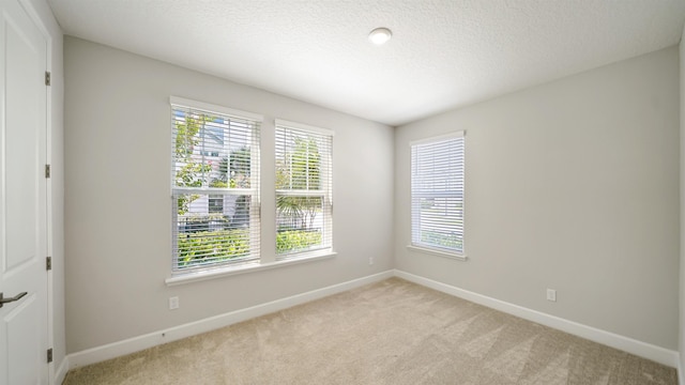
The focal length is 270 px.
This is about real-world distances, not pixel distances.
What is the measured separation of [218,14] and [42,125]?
4.27ft

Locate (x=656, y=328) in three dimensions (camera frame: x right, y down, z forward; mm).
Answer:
(2600, 1129, 2266)

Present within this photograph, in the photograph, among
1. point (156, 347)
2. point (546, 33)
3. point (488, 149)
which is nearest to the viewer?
point (546, 33)

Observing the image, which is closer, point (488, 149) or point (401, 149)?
point (488, 149)

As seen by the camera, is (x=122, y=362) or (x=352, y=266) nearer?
(x=122, y=362)

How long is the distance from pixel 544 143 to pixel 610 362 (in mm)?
2013

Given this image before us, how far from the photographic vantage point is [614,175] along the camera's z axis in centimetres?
247

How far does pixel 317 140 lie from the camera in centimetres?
367

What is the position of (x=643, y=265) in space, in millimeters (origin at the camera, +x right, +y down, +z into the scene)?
(2567, 625, 2332)

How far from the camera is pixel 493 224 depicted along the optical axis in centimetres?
333

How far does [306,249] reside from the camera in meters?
3.56

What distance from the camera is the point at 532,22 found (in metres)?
1.91

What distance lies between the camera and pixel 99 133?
2.23m

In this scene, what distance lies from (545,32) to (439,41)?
0.74 metres

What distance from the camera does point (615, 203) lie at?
2.47 meters

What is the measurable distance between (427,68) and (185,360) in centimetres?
333

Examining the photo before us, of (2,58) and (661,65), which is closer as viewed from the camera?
(2,58)

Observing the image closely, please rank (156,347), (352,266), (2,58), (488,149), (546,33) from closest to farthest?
1. (2,58)
2. (546,33)
3. (156,347)
4. (488,149)
5. (352,266)

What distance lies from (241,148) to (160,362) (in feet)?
6.73

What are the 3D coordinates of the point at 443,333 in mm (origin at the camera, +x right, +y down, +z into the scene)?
(997, 1387, 2697)

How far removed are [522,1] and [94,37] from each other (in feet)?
10.2

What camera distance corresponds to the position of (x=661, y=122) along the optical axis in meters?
2.26

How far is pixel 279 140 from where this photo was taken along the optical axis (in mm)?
3297
